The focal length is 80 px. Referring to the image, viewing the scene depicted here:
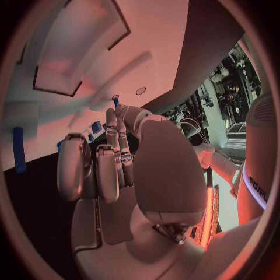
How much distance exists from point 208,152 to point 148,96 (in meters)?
0.454

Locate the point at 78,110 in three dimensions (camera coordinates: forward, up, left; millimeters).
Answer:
(100, 38, 94)

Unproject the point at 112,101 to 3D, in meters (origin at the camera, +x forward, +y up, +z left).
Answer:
(0.128, 0.053, 0.045)

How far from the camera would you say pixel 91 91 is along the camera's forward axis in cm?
8.6

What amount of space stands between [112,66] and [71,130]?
0.474 ft

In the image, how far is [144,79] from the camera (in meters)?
0.116

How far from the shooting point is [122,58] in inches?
2.60

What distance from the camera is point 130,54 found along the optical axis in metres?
0.065

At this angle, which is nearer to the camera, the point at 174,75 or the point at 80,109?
the point at 80,109

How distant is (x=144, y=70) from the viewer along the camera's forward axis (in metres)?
0.096

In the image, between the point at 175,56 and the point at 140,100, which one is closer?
the point at 175,56

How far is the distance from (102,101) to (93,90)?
1.08 inches

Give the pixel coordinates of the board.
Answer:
[146, 35]

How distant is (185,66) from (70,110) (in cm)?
22.5

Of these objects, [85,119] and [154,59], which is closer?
[154,59]

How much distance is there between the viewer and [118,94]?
0.390 feet

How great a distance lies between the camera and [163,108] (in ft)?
1.346

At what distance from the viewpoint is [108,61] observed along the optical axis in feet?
0.202
